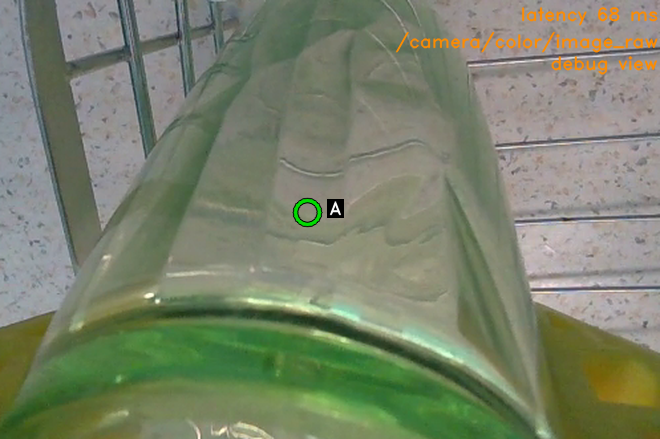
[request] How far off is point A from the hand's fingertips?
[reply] Approx. 3.5 cm
